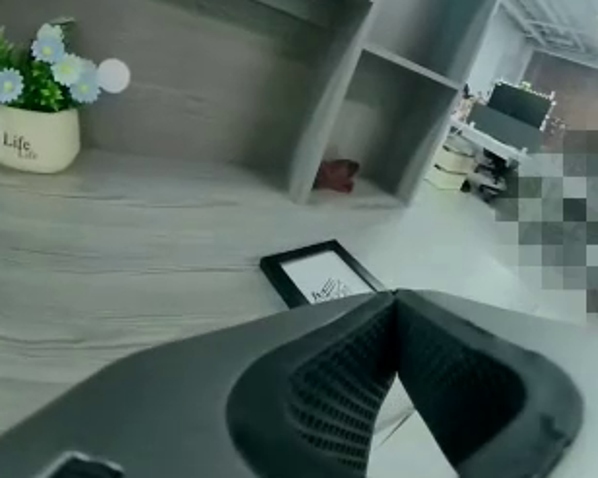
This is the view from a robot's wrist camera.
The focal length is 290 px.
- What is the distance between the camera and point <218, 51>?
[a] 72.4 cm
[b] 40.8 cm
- b
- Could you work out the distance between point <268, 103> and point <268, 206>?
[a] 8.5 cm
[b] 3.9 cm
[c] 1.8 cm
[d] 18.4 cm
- d
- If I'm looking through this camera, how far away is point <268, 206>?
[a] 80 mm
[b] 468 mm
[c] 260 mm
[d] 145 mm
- b
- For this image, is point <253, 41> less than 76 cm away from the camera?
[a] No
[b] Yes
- b
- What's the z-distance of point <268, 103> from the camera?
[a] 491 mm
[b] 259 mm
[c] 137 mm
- a
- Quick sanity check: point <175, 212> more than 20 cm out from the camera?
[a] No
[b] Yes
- b
